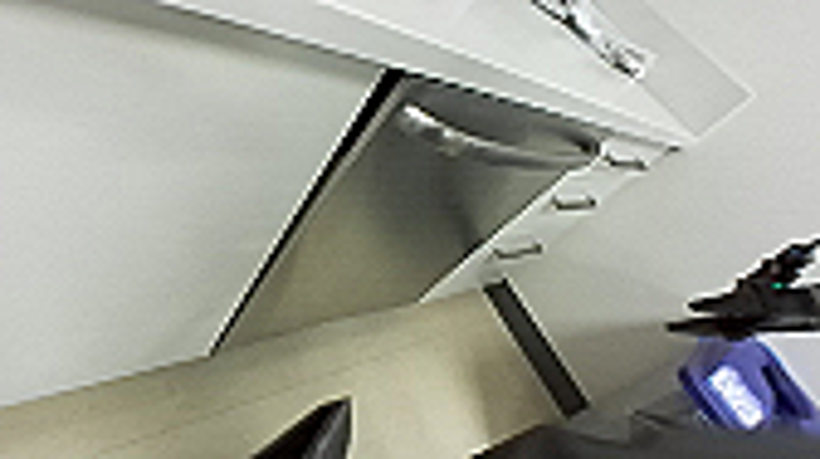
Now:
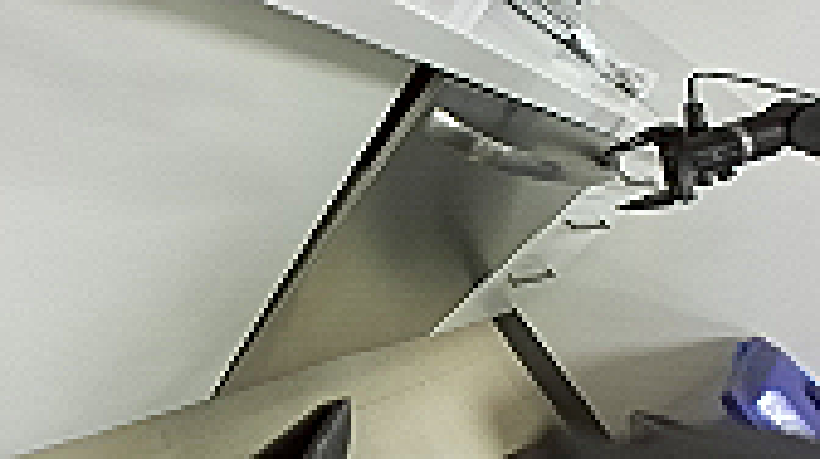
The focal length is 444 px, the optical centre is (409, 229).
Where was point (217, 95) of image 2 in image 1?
[202, 96]
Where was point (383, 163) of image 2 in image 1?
[358, 153]
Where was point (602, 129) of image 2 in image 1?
[583, 119]
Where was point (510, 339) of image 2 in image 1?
[499, 308]
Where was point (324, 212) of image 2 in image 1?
[308, 193]
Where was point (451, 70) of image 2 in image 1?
[420, 71]
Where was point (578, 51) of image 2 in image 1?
[577, 31]
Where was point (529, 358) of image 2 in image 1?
[515, 325]
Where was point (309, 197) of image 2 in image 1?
[294, 181]
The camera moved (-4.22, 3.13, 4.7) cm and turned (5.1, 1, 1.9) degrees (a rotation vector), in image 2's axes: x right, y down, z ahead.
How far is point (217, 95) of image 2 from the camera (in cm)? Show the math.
Same point in image 1: (202, 96)
Lens distortion: small
Corrected for the turn = (202, 96) rotated by (-5.1, -1, -1.9) degrees = (193, 144)
Disparity in y = 144 − 95 = 49 px
Pixels from centre = 144 − 229 = -85 px
Depth = (focal length × move down − pixels from centre × move ahead) ÷ disparity = (444 × 3.13 − (-85) × 4.7) ÷ 49 = (1389.72 − (-399.5)) ÷ 49 = 1789.22 ÷ 49 = 36.5 cm
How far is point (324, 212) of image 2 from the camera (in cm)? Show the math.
Same point in image 1: (308, 193)
Lens distortion: small
Corrected for the turn = (308, 193) rotated by (-5.1, -1, -1.9) degrees = (300, 236)
Disparity in x = 300 − 324 = -24 px
Pixels from centre = 300 − 409 = -109 px
Depth = (focal length × move right − pixels from centre × move ahead) ÷ disparity = (444 × (-4.22) − (-109) × 4.7) ÷ (-24) = (-1873.68 − (-512.3)) ÷ (-24) = -1361.38 ÷ (-24) = 56.7 cm
